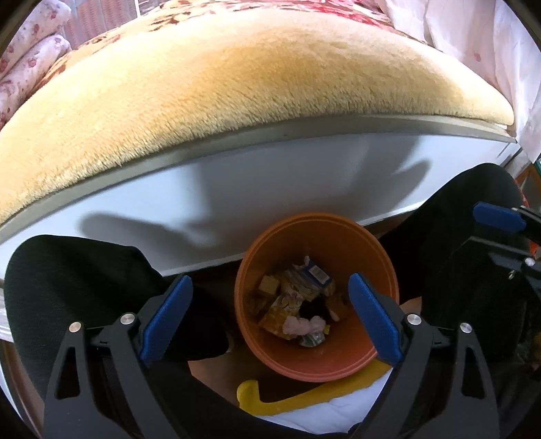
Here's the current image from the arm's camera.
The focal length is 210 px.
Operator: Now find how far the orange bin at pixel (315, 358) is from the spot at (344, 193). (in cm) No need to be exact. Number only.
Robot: 28
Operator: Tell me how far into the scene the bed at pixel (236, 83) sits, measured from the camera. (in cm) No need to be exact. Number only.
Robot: 9
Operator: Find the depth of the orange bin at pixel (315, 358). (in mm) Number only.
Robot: 297
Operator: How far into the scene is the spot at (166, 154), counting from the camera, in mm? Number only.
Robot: 121
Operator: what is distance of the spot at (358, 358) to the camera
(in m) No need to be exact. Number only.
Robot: 0.23
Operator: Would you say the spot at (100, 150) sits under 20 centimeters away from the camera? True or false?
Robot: True
